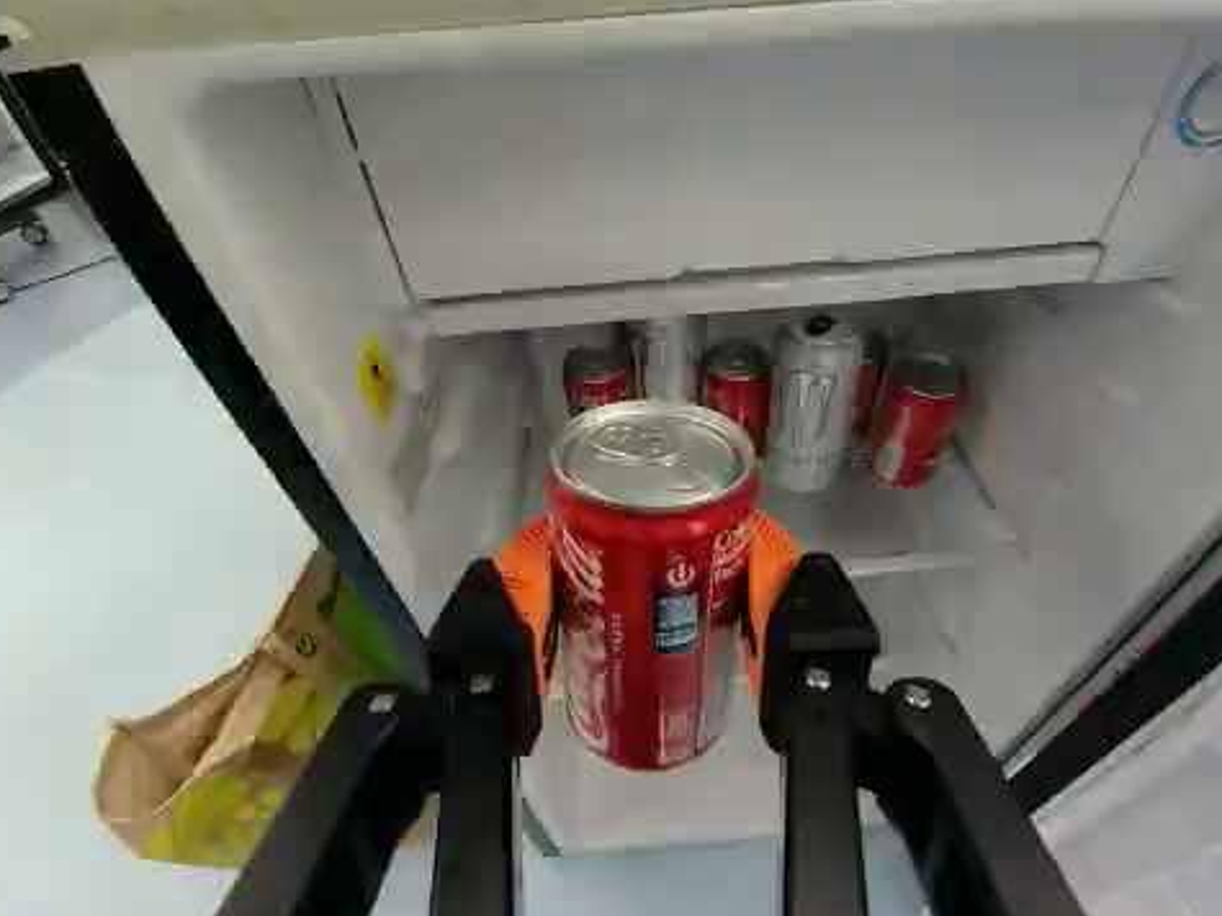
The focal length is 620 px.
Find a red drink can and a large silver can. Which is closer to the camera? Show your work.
Red drink can: pixel (737, 366), depth: about 48.8 cm
Large silver can: pixel (816, 353), depth: about 42.7 cm
Comparison: 42.7 < 48.8
Closer: large silver can
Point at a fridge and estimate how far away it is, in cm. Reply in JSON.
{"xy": [1148, 199], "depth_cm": 27.9}
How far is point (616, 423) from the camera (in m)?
0.17
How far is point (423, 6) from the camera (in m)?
0.14
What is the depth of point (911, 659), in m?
0.56
